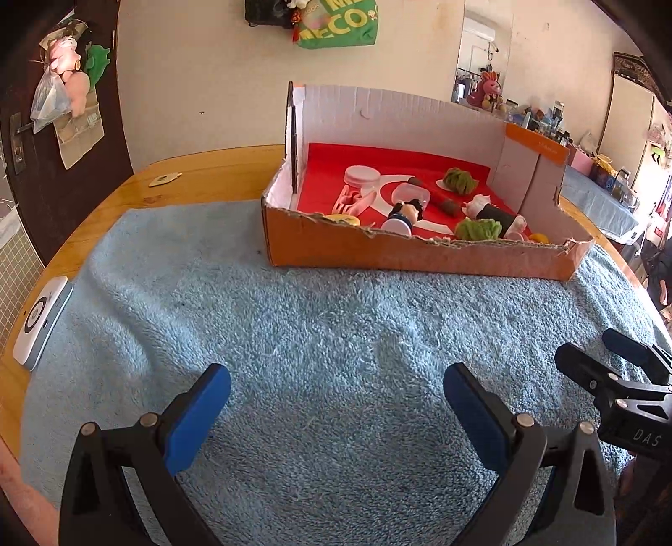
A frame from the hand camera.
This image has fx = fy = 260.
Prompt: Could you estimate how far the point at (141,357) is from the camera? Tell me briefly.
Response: 10.9 cm or so.

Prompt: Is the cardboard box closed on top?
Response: No, it's open.

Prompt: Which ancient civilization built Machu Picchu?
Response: Machu Picchu was built by the Inca civilization.

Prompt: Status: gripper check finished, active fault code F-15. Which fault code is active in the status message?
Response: The active fault code is F-15.

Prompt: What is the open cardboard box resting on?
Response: The cardboard box is resting on the blue towel on the table.

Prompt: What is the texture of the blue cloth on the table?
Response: Soft and fuzzy, like terry cloth.

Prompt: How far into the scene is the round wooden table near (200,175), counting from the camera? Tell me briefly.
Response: I'd estimate 29.7 cm.

